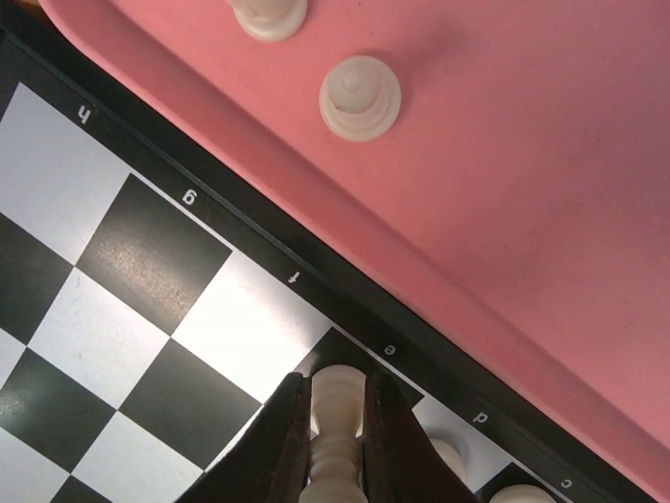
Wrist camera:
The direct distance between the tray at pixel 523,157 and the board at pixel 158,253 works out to ninety-six millimetres.
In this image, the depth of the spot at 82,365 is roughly one hundred seventeen millimetres.
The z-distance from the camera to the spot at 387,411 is seventy-two millimetres.
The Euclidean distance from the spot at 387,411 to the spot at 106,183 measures eighty-six millimetres.
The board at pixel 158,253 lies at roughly one hundred five millimetres from the camera.
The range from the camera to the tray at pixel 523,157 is one hundred three millimetres.
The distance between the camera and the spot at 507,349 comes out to one hundred eleven millimetres.
